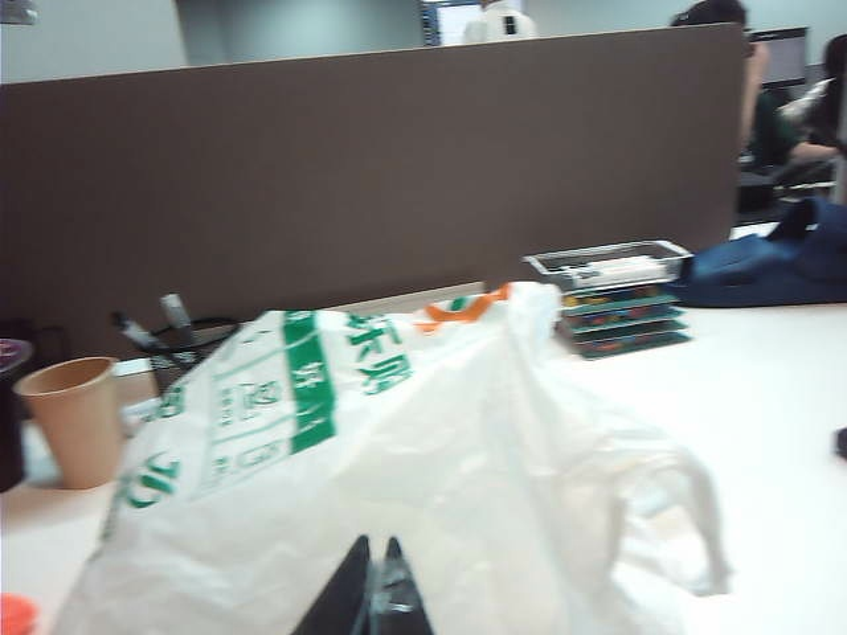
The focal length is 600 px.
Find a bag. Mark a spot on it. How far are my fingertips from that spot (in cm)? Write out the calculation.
Where the fingertips would meet: at (376, 559), depth ≈ 9.5 cm
Bag: at (425, 429), depth ≈ 26.2 cm
Forward = object depth - fingertip depth = 26.2 - 9.5 = 16.7 cm
Right of the fingertips ≈ 0.5 cm
Down from the fingertips ≈ 1.0 cm
Distance = √(forward² + right² + down²) = √(16.7² + 0.5² + 1.0²) = 16.7 cm
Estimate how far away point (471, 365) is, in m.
0.275
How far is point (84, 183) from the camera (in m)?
0.670
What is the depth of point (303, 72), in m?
0.694
